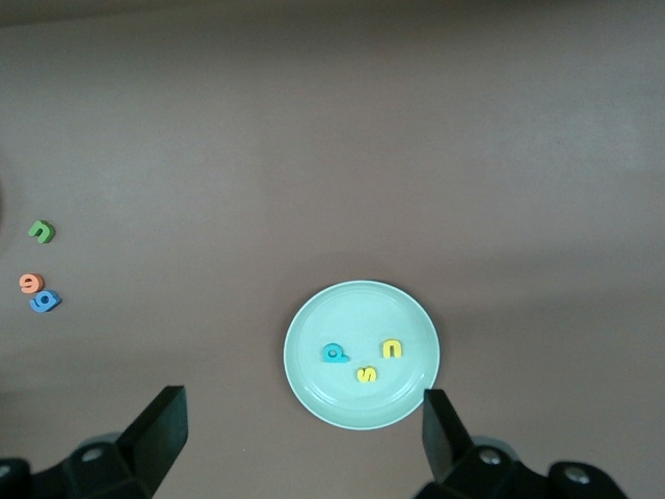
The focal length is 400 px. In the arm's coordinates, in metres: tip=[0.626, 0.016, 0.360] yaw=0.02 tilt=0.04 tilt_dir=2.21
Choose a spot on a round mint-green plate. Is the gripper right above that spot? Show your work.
Round mint-green plate: at (338, 333)
Going straight down, the gripper lands at: (331, 274)
Gap right in the image ≈ 0.007 m
Gap up in the image ≈ -0.077 m
Image right, in the arm's axes = (cos(yaw), sin(yaw)) = (cos(0.02), sin(0.02)) = (1.000, 0.020)
Image up, in the arm's axes = (-sin(yaw), cos(yaw)) = (-0.020, 1.000)
Move = gap right * image right + gap up * image up = 0.007 * (1.000, 0.020) + (-0.077) * (-0.020, 1.000) = (0.009, -0.077) m
Target = tip + move = (0.626, 0.016) + (0.009, -0.077) = (0.635, -0.061) m
Distance to move = sqrt(0.009^2 + (-0.077)^2) = 0.078 m
Lined up (within 0.02 m)? 0.078 >= 0.02, so no
